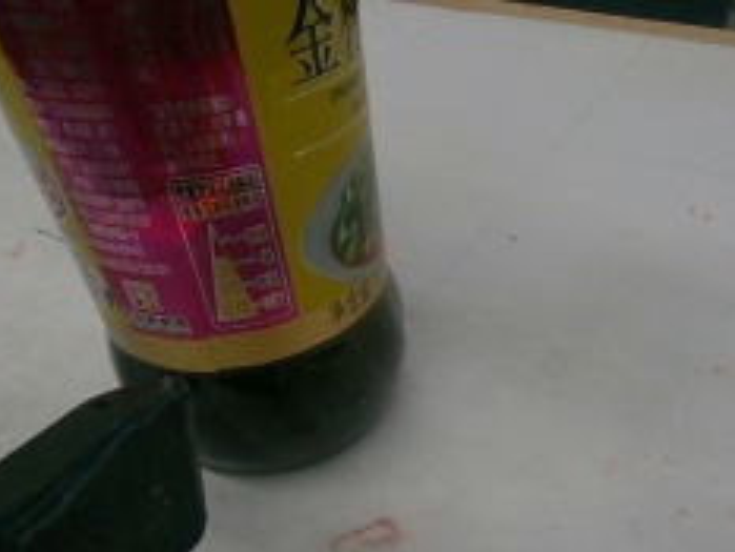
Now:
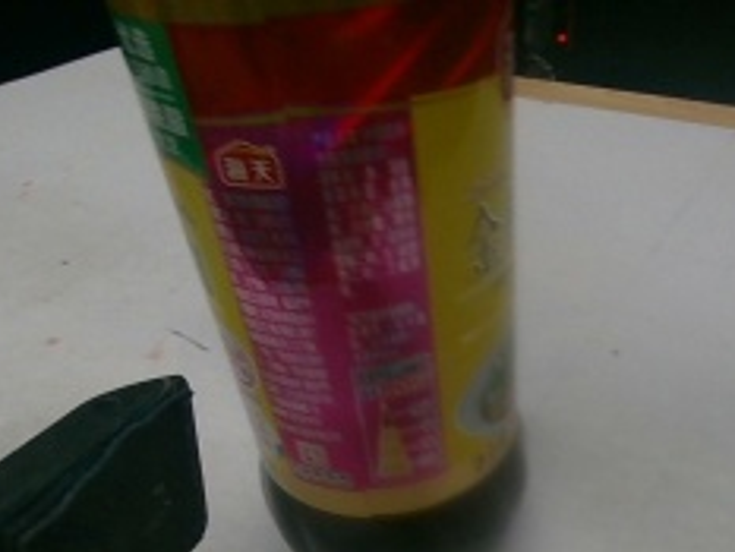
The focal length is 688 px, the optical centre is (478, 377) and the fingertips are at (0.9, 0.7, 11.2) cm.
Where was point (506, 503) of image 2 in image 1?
[379, 369]
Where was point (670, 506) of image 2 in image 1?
[559, 378]
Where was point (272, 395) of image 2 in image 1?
[85, 223]
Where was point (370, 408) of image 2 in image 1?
[196, 232]
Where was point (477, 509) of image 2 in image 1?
[345, 372]
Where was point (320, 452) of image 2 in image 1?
[149, 292]
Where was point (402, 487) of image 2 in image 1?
[247, 333]
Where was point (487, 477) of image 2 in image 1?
[349, 331]
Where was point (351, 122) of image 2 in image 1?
out of view
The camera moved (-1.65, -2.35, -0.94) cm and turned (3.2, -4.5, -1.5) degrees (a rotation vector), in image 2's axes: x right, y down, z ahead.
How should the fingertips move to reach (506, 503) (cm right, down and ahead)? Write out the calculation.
Same point in image 1: (379, 369)
Lens distortion: small
Corrected for the turn = (379, 369) rotated by (-3.2, 4.5, 1.5) degrees = (433, 406)
Shift in y = 406 - 503 = -97 px
Pixels from centre = 406 - 377 = 29 px
Depth = (focal length × move down - pixels from centre × move ahead) / shift = (688 × (-2.35) - 29 × (-0.94)) / (-97) = (-1616.8 - (-27.26)) / (-97) = -1589.54 / (-97) = 16.4 cm
Right of the camera = (x - centre x) × depth / focal length = (506 - 478) × 16.4 / 688 = 0.7 cm
Down from the camera = (y - centre y) × depth / focal length = (503 - 377) × 16.4 / 688 = 3.0 cm
Offset = (right, down, depth) - fingertips = (0.7, 3.0, 16.4) - (0.9, 0.7, 11.2) = (-0.2, 2.3, 5.2) cm
Between the fingers? no
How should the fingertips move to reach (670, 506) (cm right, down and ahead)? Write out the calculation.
Same point in image 1: (559, 378)
Lens distortion: small
Corrected for the turn = (559, 378) rotated by (-3.2, 4.5, 1.5) degrees = (614, 420)
Shift in y = 420 - 506 = -86 px
Pixels from centre = 420 - 377 = 43 px
Depth = (focal length × move down - pixels from centre × move ahead) / shift = (688 × (-2.35) - 43 × (-0.94)) / (-86) = (-1616.8 - (-40.42)) / (-86) = -1576.38 / (-86) = 18.3 cm
Right of the camera = (x - centre x) × depth / focal length = (670 - 478) × 18.3 / 688 = 5.1 cm
Down from the camera = (y - centre y) × depth / focal length = (506 - 377) × 18.3 / 688 = 3.4 cm
Offset = (right, down, depth) - fingertips = (5.1, 3.4, 18.3) - (0.9, 0.7, 11.2) = (4.2, 2.7, 7.1) cm
Between the fingers? no
